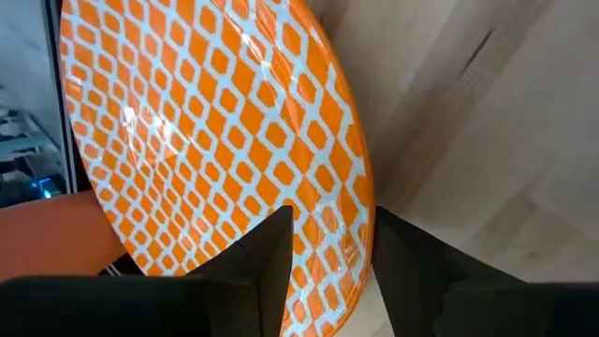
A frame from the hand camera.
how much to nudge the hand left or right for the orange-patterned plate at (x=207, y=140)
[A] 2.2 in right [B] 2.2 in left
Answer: B
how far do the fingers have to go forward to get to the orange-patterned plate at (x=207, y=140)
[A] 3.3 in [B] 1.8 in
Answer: B
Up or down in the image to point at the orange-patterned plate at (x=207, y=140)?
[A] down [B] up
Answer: B
